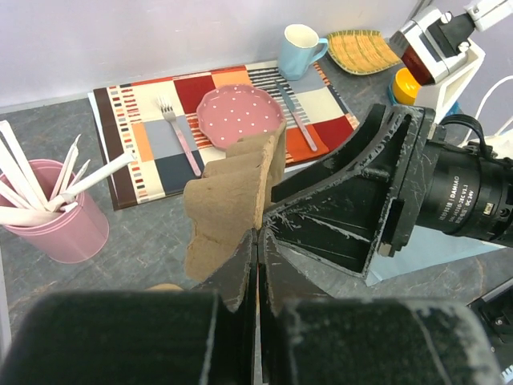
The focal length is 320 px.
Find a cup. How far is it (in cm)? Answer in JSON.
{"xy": [301, 40], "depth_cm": 75.1}
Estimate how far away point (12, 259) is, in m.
0.508
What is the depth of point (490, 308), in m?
0.598
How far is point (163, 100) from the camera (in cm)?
69.9
